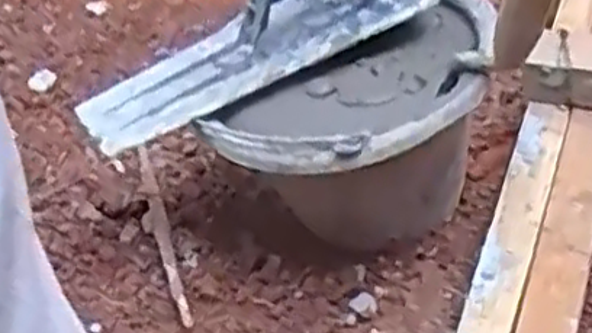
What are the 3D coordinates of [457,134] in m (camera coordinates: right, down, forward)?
(0.141, -0.028, 0.829)

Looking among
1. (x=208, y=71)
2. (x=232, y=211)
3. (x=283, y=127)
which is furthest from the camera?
(x=232, y=211)

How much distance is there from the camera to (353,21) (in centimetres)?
84.4

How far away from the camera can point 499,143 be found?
0.934 m

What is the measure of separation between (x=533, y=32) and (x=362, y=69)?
0.205 m

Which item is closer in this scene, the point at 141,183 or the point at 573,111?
the point at 573,111

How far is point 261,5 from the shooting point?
81.2 cm

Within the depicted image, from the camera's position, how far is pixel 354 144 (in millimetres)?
713

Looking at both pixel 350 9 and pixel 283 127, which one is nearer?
pixel 283 127

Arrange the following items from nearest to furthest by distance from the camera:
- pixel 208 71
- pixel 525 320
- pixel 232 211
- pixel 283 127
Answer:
pixel 525 320 < pixel 283 127 < pixel 208 71 < pixel 232 211

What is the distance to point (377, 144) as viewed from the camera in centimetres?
72.5

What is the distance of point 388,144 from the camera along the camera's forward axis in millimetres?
723

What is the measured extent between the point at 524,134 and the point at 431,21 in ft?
0.430

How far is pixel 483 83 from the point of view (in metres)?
0.746

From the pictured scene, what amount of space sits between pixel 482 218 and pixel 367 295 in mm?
131

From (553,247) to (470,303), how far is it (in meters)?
0.087

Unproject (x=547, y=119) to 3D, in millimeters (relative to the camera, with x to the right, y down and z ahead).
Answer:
(232, -43, 876)

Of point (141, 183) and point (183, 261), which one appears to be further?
point (141, 183)

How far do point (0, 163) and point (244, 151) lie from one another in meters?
0.517

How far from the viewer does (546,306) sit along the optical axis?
68.9 centimetres

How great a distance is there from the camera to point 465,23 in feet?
2.744

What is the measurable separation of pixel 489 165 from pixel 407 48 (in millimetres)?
162

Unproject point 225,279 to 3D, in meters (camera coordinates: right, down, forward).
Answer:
(-0.062, 0.100, 0.847)
